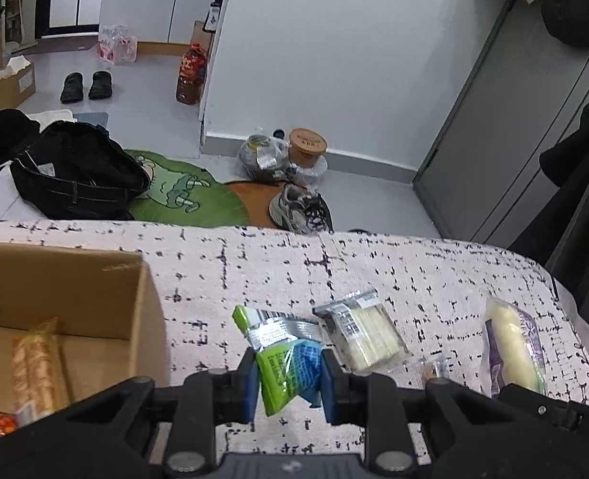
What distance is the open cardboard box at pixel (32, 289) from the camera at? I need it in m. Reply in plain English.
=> Along the camera's viewing axis, the open cardboard box at pixel (32, 289) is 0.188 m out.
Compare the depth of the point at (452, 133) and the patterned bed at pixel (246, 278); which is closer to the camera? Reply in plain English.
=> Measured from the camera, the closer of the point at (452, 133) and the patterned bed at pixel (246, 278) is the patterned bed at pixel (246, 278).
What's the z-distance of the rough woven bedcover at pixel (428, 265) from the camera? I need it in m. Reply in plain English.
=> The rough woven bedcover at pixel (428, 265) sits 0.391 m from the camera.
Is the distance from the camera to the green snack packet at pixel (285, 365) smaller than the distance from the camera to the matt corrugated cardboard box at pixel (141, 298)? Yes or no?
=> Yes
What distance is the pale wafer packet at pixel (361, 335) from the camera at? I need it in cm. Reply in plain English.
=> From the viewpoint of this photo, the pale wafer packet at pixel (361, 335) is 27.7 cm away.
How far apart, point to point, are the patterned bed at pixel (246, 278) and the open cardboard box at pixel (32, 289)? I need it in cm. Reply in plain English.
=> Measured point to point, the patterned bed at pixel (246, 278) and the open cardboard box at pixel (32, 289) are 18.6 cm apart.
